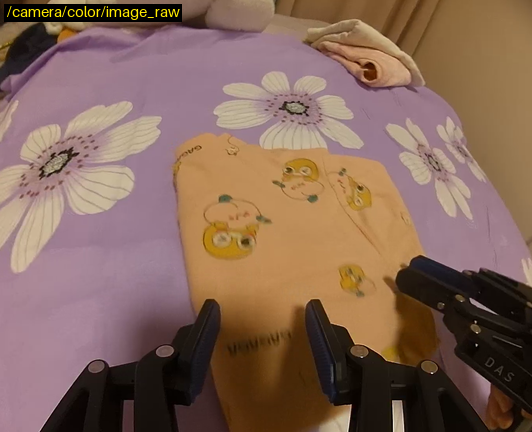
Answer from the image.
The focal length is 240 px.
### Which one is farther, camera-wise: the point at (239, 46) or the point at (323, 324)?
The point at (239, 46)

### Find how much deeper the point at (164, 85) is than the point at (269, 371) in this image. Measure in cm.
About 21.6 cm

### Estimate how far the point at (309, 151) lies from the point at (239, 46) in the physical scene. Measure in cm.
About 33.9 cm

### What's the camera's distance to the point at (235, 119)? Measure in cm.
About 30.1 cm

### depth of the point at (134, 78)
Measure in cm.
About 32.1 cm

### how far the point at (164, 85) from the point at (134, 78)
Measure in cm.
About 6.5 cm

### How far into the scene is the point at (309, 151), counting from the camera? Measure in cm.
About 24.1 cm

